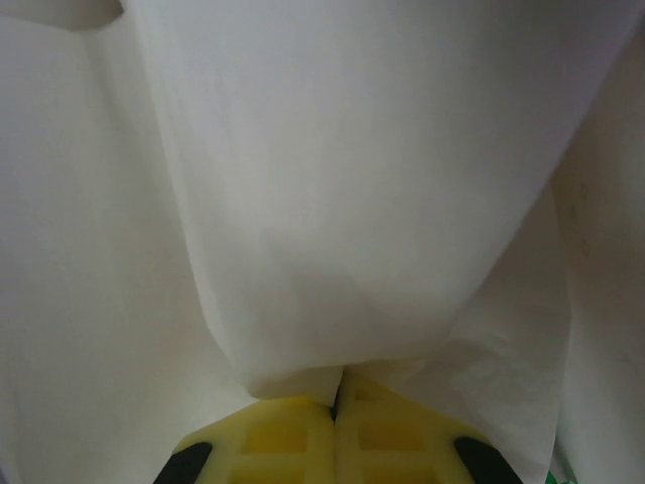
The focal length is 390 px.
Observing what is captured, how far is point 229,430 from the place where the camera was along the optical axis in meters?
0.067

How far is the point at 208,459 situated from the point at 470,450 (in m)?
0.040

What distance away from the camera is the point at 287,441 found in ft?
0.232

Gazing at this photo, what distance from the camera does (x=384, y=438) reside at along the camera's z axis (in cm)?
7.0

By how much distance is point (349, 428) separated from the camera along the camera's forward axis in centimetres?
6.7

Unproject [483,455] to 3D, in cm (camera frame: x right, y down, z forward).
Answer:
(2.4, 3.2, 5.8)

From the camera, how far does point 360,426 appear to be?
6.9cm

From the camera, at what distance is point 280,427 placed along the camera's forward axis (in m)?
0.071

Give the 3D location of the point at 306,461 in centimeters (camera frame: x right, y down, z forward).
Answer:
(-0.3, 3.2, 5.8)

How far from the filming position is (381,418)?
71mm

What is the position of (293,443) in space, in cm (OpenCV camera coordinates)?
(-0.6, 3.6, 7.0)

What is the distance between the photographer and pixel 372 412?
72 millimetres

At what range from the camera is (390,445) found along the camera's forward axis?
0.231ft
